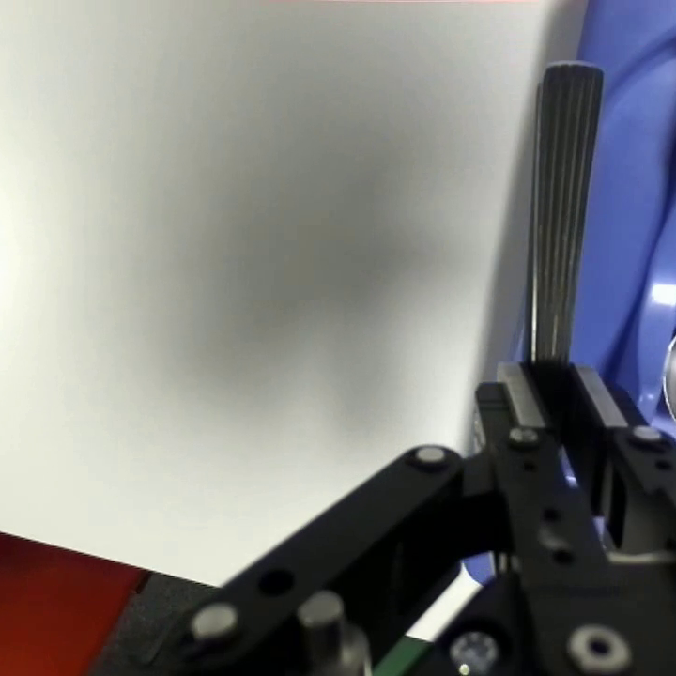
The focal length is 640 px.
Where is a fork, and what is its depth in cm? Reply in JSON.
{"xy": [565, 207], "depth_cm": 15.3}
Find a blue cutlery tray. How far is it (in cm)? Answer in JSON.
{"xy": [620, 291], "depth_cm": 35.8}
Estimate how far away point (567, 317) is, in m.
0.16
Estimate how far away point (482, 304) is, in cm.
37.8
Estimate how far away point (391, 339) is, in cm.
39.7
